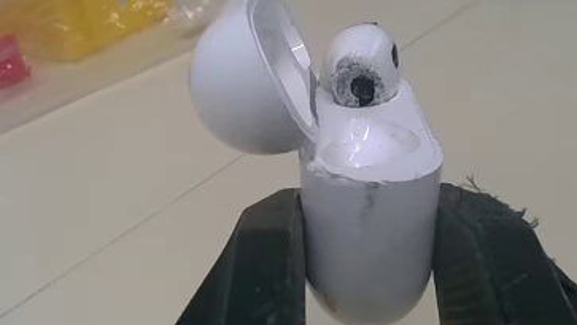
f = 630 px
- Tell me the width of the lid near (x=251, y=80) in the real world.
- approx. 18 mm
